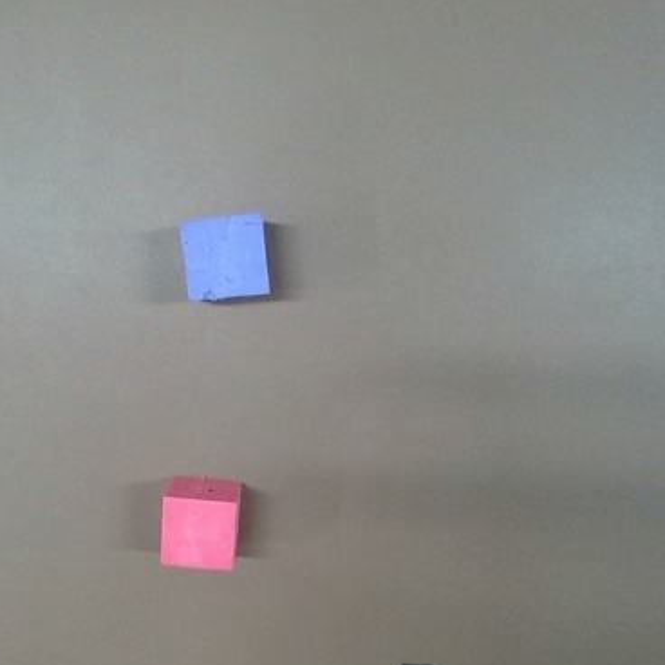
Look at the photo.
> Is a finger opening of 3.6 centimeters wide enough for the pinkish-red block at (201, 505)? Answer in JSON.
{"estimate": false}
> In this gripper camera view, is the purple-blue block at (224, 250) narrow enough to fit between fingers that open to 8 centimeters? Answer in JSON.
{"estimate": true}
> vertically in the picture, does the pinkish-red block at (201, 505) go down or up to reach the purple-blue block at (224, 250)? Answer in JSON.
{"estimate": "up"}
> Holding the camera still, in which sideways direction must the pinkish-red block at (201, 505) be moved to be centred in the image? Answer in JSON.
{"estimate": "right"}
